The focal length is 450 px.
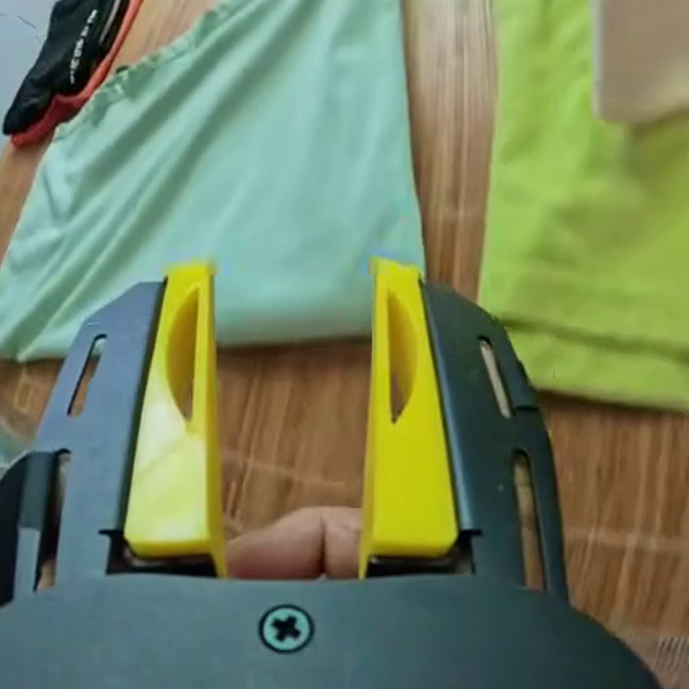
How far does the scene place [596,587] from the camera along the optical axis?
0.16 meters

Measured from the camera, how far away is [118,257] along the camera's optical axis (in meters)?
0.38

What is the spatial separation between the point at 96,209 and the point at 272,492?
0.38m

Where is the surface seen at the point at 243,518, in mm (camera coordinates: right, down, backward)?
(-55, 99, -244)

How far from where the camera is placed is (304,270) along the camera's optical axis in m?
0.26

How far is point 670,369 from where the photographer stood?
0.16 meters

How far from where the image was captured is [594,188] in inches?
7.09

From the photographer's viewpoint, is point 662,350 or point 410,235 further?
point 410,235

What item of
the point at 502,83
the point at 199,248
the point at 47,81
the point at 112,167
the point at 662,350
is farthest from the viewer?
the point at 47,81

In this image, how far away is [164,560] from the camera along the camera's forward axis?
63 millimetres

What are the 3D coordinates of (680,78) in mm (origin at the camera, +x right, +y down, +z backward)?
(154, -111, -148)

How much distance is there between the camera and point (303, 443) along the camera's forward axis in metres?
0.24

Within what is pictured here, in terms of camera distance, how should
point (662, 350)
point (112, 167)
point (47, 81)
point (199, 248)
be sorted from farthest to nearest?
point (47, 81)
point (112, 167)
point (199, 248)
point (662, 350)

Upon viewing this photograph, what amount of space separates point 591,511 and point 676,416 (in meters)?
0.05

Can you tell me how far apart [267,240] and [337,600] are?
25.7cm

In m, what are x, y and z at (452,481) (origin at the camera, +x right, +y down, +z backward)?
(0.018, 0.023, -0.073)

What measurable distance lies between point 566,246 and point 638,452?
0.300ft

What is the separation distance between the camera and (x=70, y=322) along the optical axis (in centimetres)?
38.9

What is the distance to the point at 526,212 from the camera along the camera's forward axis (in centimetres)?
19.6

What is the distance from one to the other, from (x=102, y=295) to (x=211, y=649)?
39.1 centimetres

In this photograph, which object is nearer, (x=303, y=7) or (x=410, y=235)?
(x=410, y=235)

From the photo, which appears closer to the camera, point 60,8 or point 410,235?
point 410,235

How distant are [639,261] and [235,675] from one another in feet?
0.65
